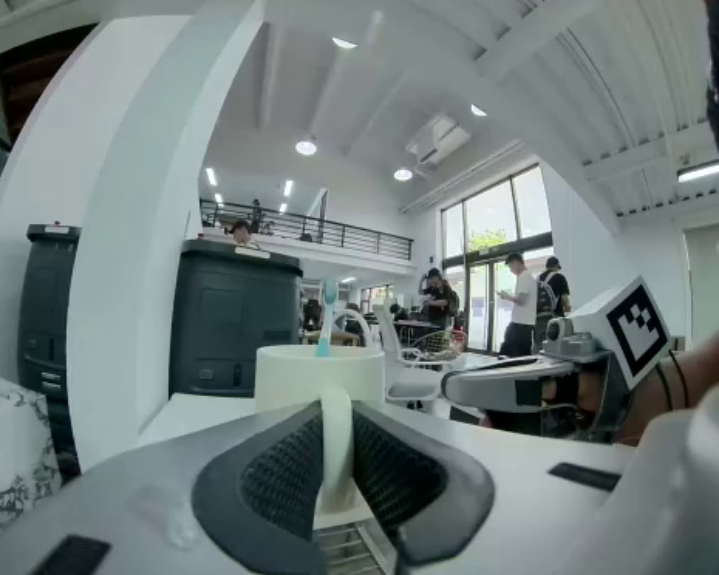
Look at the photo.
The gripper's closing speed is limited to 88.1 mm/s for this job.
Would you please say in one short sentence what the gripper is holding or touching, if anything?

The gripper is holding a white mug by its handle.

How far away from the viewer does the surface at (146, 336) sit?

about 0.42 metres

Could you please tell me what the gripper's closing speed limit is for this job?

88.1 mm/s

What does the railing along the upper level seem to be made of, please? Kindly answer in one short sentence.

The railing seems to be made of dark metal.

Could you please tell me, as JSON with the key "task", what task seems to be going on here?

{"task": "gripping a mug by its handle to pick it up or move it"}

